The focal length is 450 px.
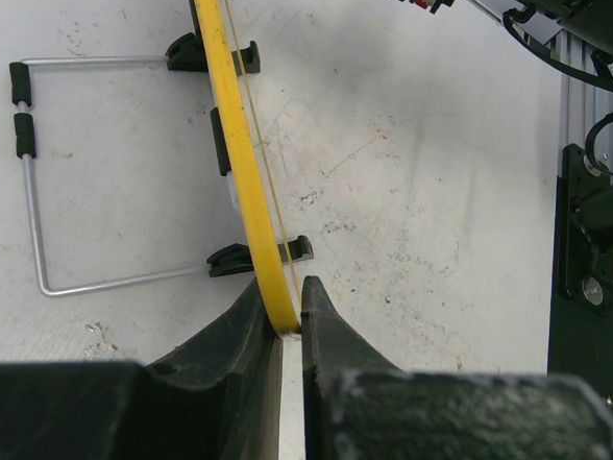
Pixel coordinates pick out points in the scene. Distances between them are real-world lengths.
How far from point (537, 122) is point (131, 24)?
1.452 feet

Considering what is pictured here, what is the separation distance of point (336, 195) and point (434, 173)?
0.372ft

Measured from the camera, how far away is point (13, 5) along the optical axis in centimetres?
29.9

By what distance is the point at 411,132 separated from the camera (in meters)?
0.42

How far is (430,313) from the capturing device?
0.37 metres

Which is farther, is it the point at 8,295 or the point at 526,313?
the point at 526,313

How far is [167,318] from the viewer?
0.917 feet

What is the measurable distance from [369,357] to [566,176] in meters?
0.51

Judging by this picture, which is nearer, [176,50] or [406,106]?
[176,50]

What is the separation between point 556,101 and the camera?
555 millimetres

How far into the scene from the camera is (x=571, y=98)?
573 millimetres

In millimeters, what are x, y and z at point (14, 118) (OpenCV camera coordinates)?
(-181, -69, 277)

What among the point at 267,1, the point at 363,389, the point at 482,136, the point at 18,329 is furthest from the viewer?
the point at 482,136

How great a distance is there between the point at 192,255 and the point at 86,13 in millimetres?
192

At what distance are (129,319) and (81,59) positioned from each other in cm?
18.0

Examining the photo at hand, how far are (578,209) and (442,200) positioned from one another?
18.2 cm

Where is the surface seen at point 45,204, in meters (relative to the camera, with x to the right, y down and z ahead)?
(-0.157, -0.015, 0.270)

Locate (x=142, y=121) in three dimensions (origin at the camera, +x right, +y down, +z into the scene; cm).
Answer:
(-11.4, -7.5, 31.4)

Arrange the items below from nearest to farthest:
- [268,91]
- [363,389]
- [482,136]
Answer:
[363,389], [268,91], [482,136]

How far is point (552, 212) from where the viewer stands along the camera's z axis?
48.2 centimetres

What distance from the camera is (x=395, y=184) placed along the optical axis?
396 mm

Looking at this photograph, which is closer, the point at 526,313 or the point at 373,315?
the point at 373,315

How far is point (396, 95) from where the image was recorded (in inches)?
17.04
